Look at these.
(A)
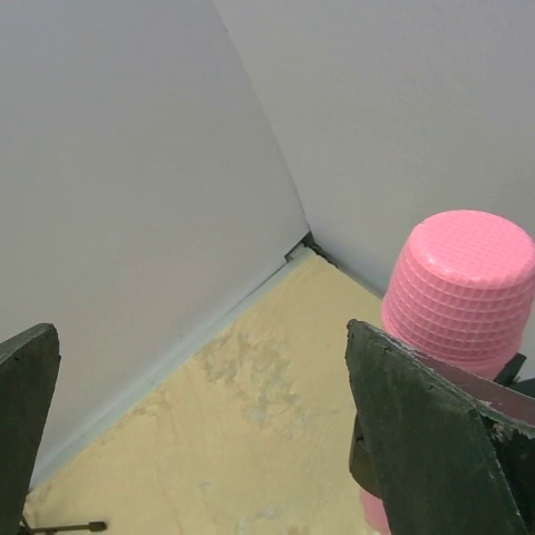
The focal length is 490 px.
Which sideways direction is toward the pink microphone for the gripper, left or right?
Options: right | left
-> right
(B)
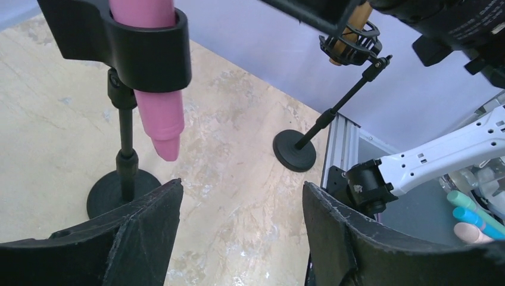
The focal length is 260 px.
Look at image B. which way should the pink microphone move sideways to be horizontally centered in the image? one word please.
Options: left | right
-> right
